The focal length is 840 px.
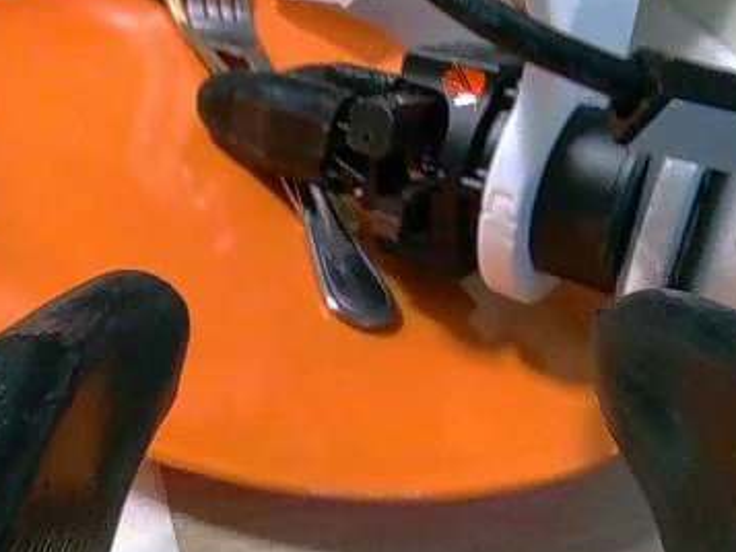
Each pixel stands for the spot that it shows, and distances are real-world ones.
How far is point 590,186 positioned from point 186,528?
0.12m

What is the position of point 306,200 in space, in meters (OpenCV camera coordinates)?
(-0.018, -0.022, 0.238)

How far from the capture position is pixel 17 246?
19.1 centimetres

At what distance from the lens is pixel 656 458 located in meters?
0.10

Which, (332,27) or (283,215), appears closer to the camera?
(283,215)

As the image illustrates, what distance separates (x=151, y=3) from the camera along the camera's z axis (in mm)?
299

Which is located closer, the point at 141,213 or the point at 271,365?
the point at 271,365

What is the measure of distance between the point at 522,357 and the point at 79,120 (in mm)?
144

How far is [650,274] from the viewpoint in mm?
189

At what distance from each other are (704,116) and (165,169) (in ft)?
0.48

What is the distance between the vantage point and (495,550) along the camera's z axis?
0.19 metres

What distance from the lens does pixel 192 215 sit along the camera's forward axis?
0.23 m

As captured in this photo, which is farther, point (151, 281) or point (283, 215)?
point (283, 215)

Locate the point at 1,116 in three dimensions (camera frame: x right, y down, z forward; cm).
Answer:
(-10.3, -4.5, 22.3)

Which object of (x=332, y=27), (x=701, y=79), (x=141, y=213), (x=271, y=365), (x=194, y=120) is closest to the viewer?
(x=701, y=79)

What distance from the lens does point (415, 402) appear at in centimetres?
20.2

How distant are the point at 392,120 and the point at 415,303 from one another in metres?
0.05

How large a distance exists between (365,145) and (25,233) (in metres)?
0.09

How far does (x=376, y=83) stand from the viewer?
23.0 cm

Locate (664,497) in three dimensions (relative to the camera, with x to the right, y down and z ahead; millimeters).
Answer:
(32, 24, 94)

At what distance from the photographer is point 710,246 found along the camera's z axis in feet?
0.59

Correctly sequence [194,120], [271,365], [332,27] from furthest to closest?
[332,27]
[194,120]
[271,365]

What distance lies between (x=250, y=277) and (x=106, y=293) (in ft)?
0.41
